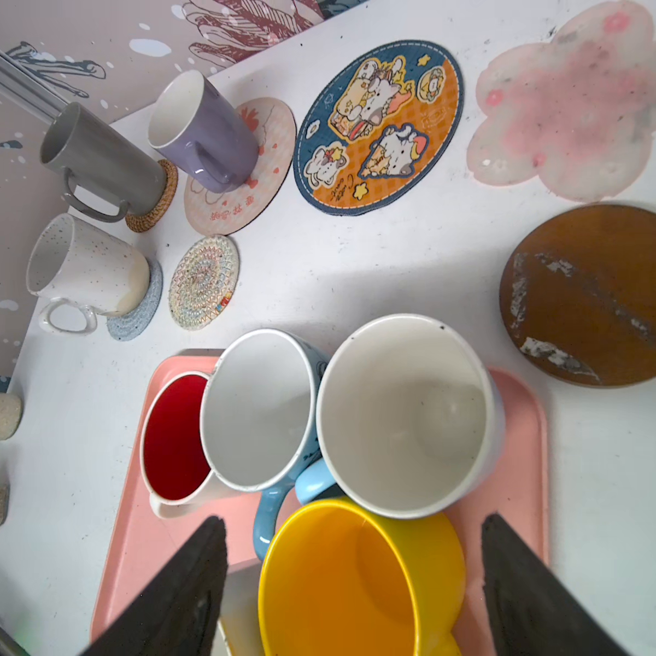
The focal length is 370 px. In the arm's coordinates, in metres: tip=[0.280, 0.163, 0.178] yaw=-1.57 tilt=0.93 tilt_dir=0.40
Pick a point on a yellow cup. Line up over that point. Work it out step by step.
Yellow cup: at (358, 579)
Going straight down, the gripper lands at: (423, 514)
Gap right in the picture ≈ -0.074 m
Gap up in the picture ≈ -0.046 m
Picture right, in the arm's axes = (cos(yaw), sin(yaw)) = (cos(-1.57), sin(-1.57)) = (0.001, -1.000)
Picture up, in the arm's axes = (-sin(yaw), cos(yaw)) = (1.000, 0.001)
Move = gap right · picture right + gap up · picture up = -0.074 · (0.001, -1.000) + (-0.046) · (1.000, 0.001) = (-0.046, 0.074) m
Goal = tip + move = (0.280, 0.163) + (-0.046, 0.074) = (0.234, 0.237) m
Length of the move = √((-0.046)² + 0.074²) = 0.087 m
Lined up before the move (within 0.02 m)? 0.087 ≥ 0.02, so no
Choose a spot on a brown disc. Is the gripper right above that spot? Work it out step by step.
Brown disc: at (608, 295)
Going straight down, the gripper lands at: (423, 514)
Gap right in the picture ≈ 0.093 m
Gap up in the picture ≈ 0.109 m
Picture right, in the arm's axes = (cos(yaw), sin(yaw)) = (cos(-1.57), sin(-1.57)) = (0.001, -1.000)
Picture up, in the arm's axes = (-sin(yaw), cos(yaw)) = (1.000, 0.001)
Move = gap right · picture right + gap up · picture up = 0.093 · (0.001, -1.000) + 0.109 · (1.000, 0.001) = (0.109, -0.093) m
Goal = tip + move = (0.280, 0.163) + (0.109, -0.093) = (0.389, 0.070) m
Length of the move = √(0.109² + (-0.093)²) = 0.143 m
Lined up (within 0.02 m)? 0.143 ≥ 0.02, so no
